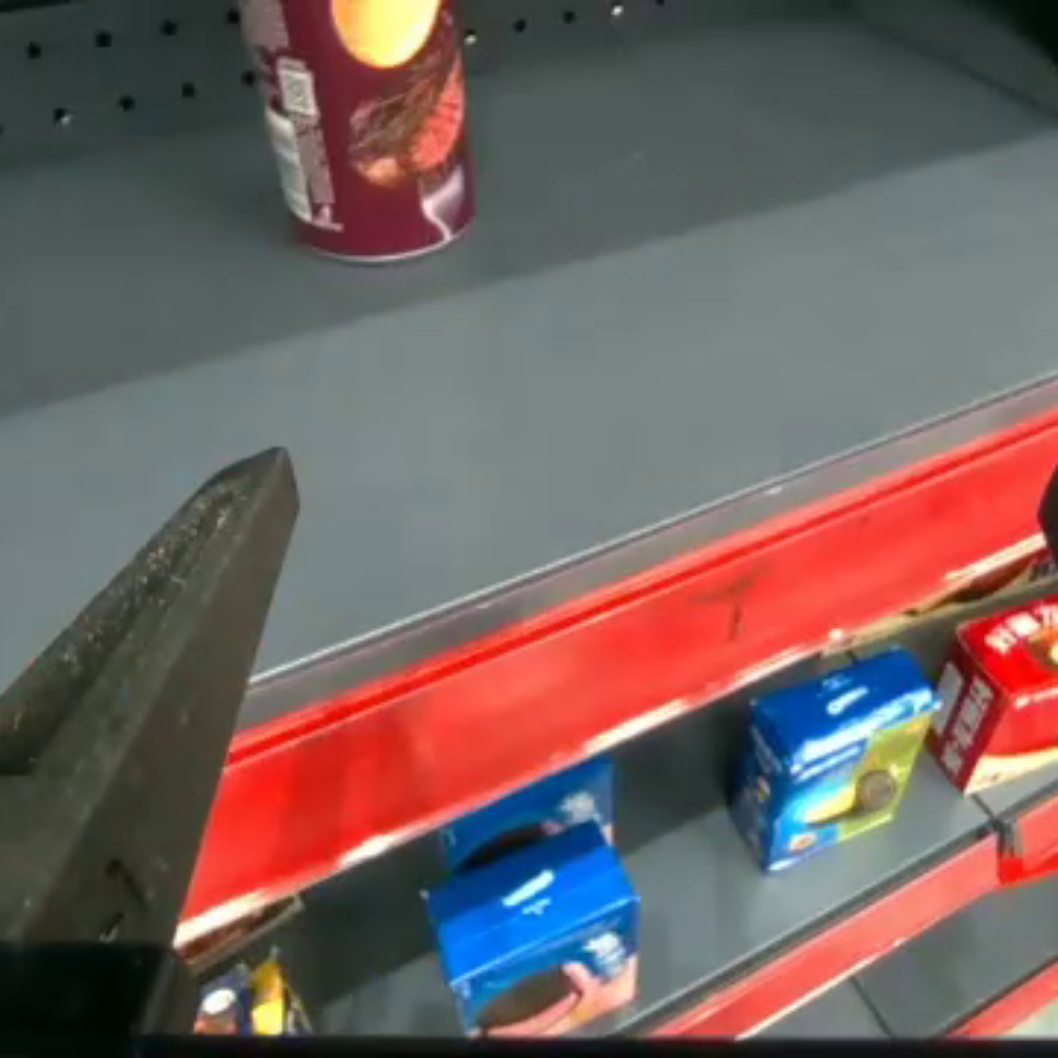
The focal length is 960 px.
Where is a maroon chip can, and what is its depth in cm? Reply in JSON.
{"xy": [354, 57], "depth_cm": 26.2}
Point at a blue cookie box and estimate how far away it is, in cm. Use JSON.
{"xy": [530, 915], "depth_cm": 42.0}
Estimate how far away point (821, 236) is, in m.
0.333
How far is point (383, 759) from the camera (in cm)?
21.3
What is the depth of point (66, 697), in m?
0.086
